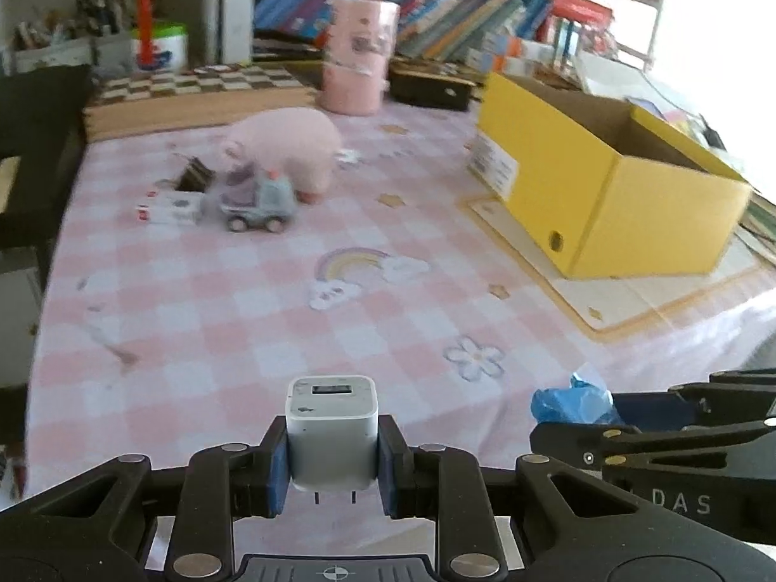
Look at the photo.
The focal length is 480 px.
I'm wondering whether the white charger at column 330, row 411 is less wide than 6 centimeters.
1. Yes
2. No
1.

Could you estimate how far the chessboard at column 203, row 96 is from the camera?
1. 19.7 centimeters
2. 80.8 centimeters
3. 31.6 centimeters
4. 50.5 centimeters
4.

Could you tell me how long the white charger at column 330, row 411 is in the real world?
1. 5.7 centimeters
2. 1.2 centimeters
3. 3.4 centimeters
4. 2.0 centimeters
3.

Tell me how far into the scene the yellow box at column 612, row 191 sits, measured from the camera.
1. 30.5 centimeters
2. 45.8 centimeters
1.

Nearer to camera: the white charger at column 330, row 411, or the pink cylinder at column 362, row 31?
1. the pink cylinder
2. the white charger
2.

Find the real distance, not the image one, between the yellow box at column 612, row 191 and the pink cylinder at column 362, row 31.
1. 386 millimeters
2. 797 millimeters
1.

